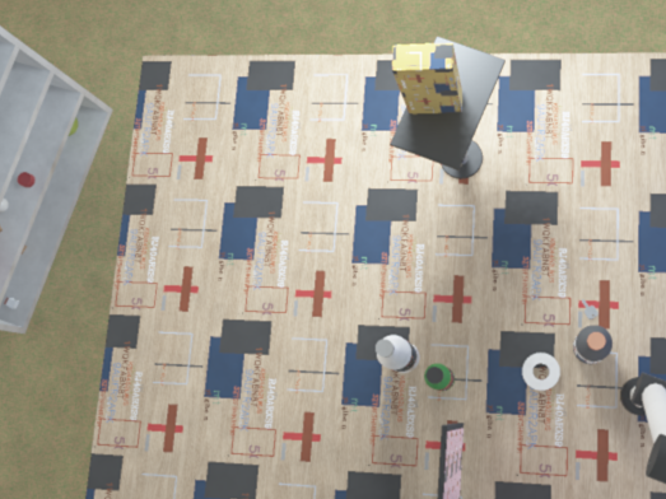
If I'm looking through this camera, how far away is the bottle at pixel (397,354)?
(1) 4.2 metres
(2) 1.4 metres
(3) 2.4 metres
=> 2
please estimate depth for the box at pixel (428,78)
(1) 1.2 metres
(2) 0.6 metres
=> 1
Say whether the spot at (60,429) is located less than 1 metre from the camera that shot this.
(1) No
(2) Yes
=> 1
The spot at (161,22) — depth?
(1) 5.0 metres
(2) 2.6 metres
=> 2
